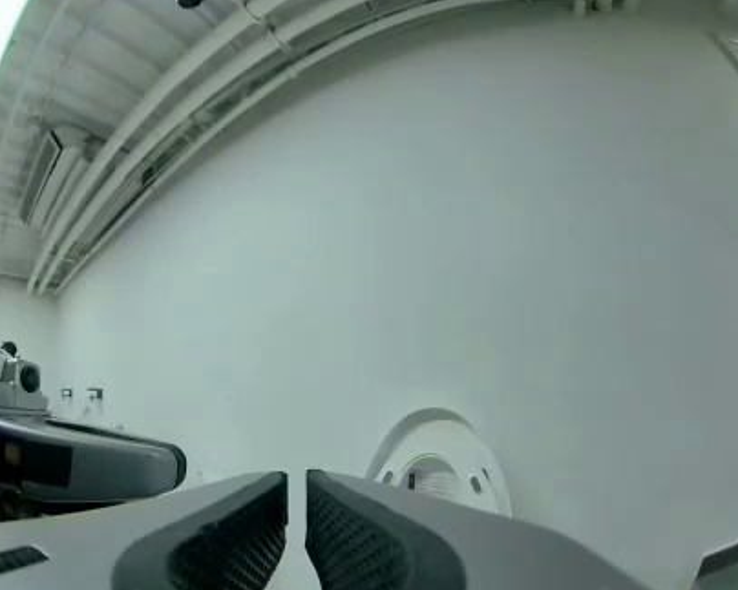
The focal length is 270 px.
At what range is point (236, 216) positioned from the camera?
4.331 ft

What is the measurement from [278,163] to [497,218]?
103.2 centimetres

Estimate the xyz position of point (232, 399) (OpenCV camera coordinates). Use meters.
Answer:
(-0.585, 0.457, 1.050)

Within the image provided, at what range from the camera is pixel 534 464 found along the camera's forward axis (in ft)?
2.21

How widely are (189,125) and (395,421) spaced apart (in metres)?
2.07

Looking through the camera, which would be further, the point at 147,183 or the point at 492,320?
the point at 147,183

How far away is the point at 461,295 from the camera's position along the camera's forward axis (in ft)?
2.86

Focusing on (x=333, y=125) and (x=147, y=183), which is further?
(x=147, y=183)

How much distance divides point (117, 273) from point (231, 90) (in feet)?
5.64

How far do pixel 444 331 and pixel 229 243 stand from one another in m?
1.10

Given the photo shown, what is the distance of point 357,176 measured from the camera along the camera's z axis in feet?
3.66

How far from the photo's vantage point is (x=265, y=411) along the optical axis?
0.98 m

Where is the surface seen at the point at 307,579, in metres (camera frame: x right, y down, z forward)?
(-0.166, 1.114, 0.736)

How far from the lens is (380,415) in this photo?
2.778 ft

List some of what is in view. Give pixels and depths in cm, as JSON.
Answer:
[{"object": "lid", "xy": [441, 477], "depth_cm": 68.3}]

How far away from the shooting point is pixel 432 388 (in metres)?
0.82

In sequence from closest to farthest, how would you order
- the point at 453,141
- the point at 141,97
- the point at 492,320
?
the point at 492,320
the point at 453,141
the point at 141,97

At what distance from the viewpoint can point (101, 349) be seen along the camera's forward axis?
1608 millimetres
